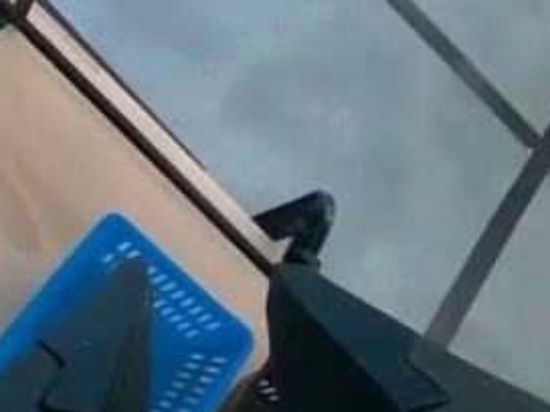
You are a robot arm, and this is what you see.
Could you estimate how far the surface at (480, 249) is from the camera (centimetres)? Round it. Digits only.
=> 185
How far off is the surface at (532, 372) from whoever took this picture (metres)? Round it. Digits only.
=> 1.85
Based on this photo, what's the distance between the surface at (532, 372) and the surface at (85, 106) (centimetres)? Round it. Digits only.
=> 169
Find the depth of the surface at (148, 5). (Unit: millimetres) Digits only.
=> 1476
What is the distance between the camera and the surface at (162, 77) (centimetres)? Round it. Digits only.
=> 145
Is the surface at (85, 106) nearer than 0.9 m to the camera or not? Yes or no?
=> yes
